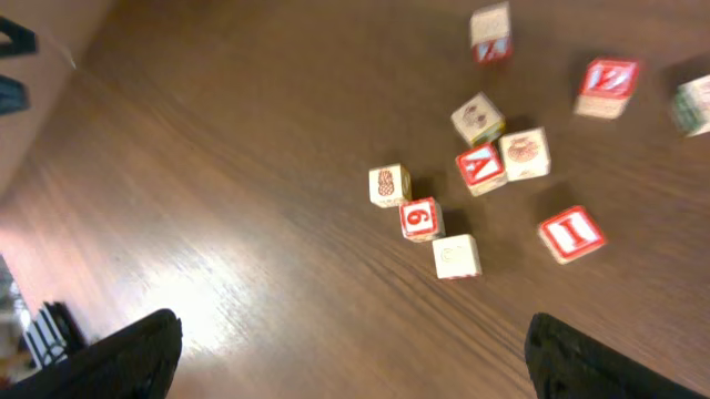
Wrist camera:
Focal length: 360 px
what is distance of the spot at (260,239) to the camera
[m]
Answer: around 0.404 m
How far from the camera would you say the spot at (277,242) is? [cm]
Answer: around 39.3 cm
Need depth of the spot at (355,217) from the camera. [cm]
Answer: around 35.9 cm
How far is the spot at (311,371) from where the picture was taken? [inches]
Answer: around 13.3 in
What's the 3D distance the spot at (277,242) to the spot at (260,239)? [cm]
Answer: around 2.5 cm
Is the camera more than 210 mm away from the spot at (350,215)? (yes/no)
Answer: yes
